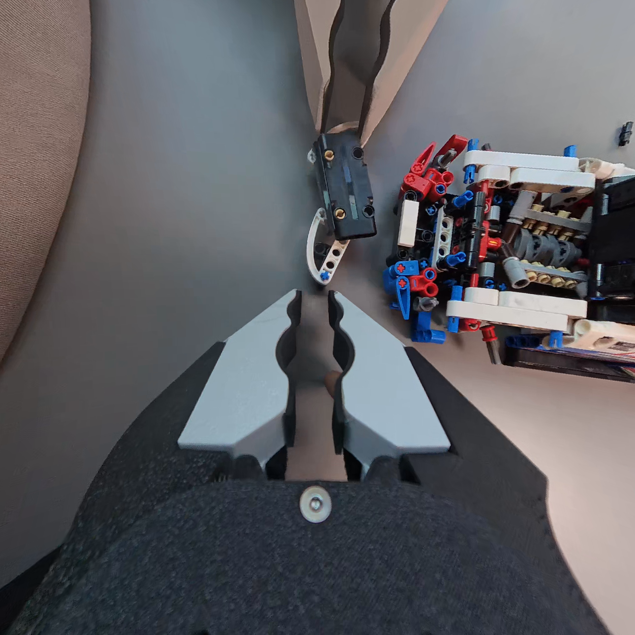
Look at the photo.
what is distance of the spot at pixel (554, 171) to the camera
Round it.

14 cm

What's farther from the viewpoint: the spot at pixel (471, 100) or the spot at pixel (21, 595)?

The spot at pixel (471, 100)

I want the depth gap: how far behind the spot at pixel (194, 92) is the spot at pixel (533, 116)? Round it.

3 cm

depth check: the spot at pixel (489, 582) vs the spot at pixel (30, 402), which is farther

The spot at pixel (30, 402)

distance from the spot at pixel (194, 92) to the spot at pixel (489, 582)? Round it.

23 cm

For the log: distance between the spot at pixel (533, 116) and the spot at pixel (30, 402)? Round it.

35 cm

